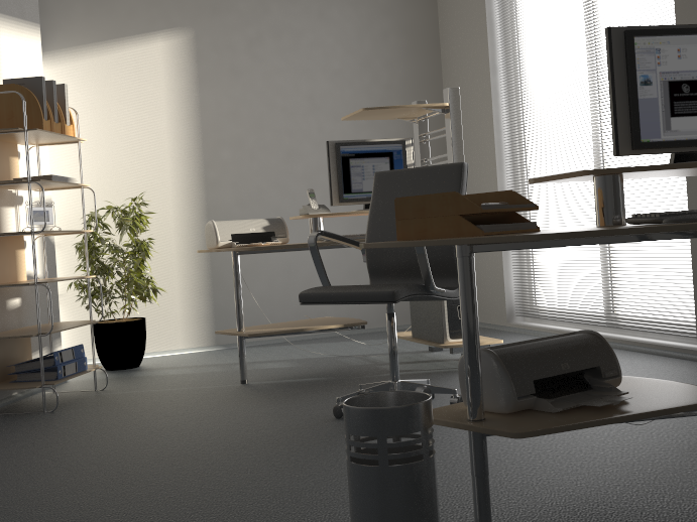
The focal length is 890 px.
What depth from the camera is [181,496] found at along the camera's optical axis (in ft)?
9.05

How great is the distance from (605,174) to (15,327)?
3.60 metres

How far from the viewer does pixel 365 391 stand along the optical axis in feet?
12.5

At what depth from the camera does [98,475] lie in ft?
10.2

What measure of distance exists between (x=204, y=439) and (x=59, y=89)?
7.62ft

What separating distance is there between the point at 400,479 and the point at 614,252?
377 centimetres

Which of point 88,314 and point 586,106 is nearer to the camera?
point 586,106

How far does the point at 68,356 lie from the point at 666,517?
331cm

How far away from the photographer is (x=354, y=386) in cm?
450

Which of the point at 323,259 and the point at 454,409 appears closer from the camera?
the point at 454,409

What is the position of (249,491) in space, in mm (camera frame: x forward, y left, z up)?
(2754, 299, -699)

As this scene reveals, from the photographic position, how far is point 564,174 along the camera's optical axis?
8.14 ft

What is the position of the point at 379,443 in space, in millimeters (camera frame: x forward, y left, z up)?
(1999, -70, -406)

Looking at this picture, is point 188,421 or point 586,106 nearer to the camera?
point 188,421

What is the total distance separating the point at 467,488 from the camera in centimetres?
260

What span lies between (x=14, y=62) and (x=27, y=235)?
1.01 meters

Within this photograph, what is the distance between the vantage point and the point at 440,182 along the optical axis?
3.95 m

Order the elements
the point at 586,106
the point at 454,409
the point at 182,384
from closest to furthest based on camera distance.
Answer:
the point at 454,409 → the point at 182,384 → the point at 586,106

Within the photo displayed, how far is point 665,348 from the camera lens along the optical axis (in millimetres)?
4742

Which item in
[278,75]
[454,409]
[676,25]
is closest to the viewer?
[454,409]

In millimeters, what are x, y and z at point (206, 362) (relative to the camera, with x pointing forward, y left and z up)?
(5858, 918, -654)

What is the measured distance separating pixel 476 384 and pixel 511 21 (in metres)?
4.47

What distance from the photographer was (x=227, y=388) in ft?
15.5
